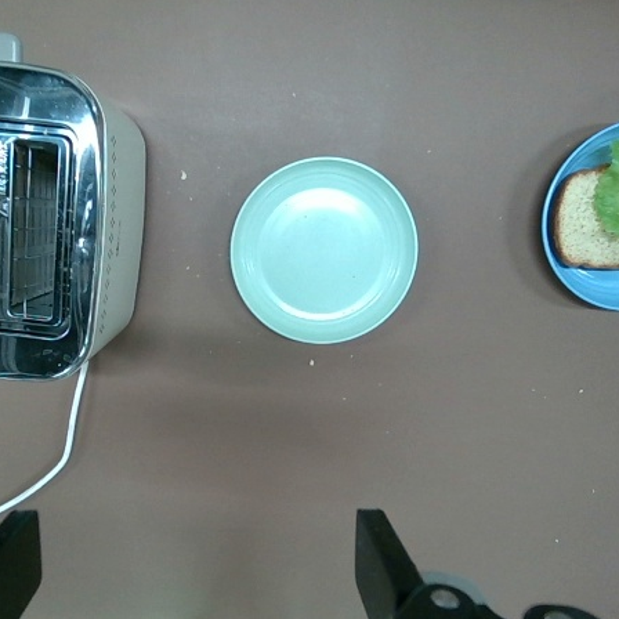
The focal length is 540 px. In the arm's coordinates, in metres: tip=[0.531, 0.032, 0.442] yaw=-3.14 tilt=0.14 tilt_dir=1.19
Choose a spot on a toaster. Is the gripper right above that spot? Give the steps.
Toaster: at (112, 216)
Where the gripper would land: (244, 290)
Offset right in the image: about -0.106 m
Offset up in the image: about 0.085 m
Image right, in the arm's axes = (cos(yaw), sin(yaw)) = (cos(-3.14), sin(-3.14)) = (-1.000, -0.002)
Image up, in the arm's axes = (-sin(yaw), cos(yaw)) = (0.002, -1.000)
Move = offset right * image right + offset up * image up = -0.106 * (-1.000, -0.002) + 0.085 * (0.002, -1.000) = (0.106, -0.085) m
New position = tip + move = (0.531, 0.032) + (0.106, -0.085) = (0.637, -0.053) m
Length of the move = sqrt(0.106^2 + (-0.085)^2) = 0.136 m
Lined up (within 0.02 m)? 0.136 >= 0.02, so no
